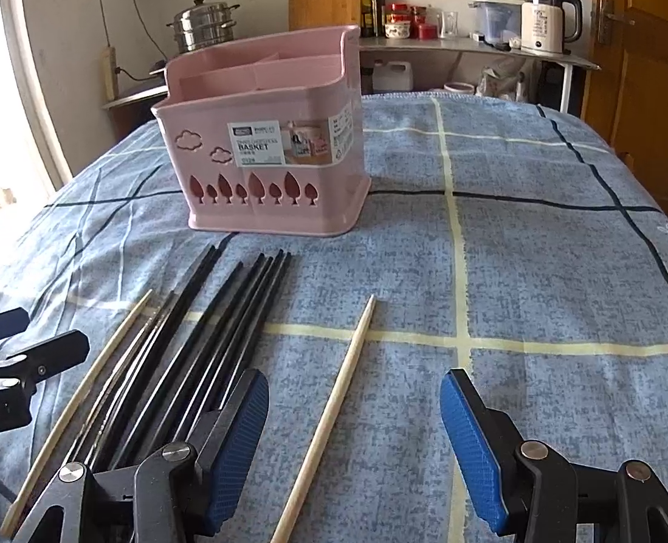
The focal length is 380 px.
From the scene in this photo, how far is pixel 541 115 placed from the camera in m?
0.439

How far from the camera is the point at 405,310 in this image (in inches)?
8.00

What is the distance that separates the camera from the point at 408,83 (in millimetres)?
1340

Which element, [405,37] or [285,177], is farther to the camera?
[405,37]

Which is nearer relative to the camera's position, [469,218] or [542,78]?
[469,218]

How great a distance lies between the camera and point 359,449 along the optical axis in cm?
14.7

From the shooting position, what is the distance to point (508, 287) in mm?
204

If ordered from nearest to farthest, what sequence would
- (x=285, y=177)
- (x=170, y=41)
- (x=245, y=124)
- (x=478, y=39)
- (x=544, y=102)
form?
1. (x=245, y=124)
2. (x=285, y=177)
3. (x=478, y=39)
4. (x=544, y=102)
5. (x=170, y=41)

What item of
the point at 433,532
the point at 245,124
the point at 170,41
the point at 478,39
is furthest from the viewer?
the point at 170,41

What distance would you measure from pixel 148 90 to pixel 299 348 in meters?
1.434

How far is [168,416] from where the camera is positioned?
0.548 ft

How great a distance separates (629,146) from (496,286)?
1.451 meters

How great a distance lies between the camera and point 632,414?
131 millimetres

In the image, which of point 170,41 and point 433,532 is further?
point 170,41

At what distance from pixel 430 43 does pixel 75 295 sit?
1.262 m

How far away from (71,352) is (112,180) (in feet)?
1.120

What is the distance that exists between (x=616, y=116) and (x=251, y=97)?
143.7 cm

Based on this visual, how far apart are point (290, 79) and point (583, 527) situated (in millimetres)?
314

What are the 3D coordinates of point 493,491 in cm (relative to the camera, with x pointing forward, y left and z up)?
(6.4, -3.3, -4.6)

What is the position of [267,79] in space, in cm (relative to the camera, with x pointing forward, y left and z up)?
(25.0, 5.1, 14.3)

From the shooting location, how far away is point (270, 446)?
15.3 centimetres

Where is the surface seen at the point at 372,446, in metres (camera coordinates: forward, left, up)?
(0.147, -0.016, -0.074)

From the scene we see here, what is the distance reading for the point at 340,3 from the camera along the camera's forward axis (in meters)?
1.232
